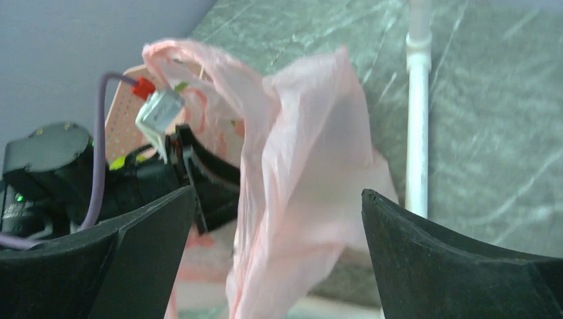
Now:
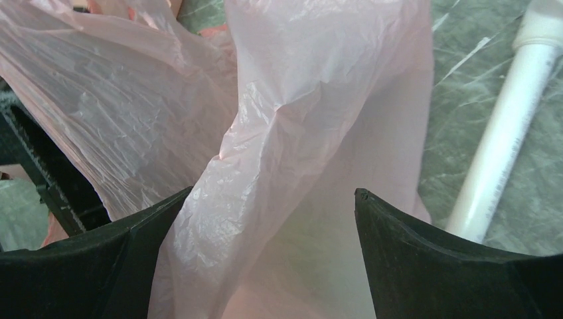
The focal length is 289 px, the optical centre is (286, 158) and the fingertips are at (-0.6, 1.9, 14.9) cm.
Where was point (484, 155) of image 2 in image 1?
[410, 135]
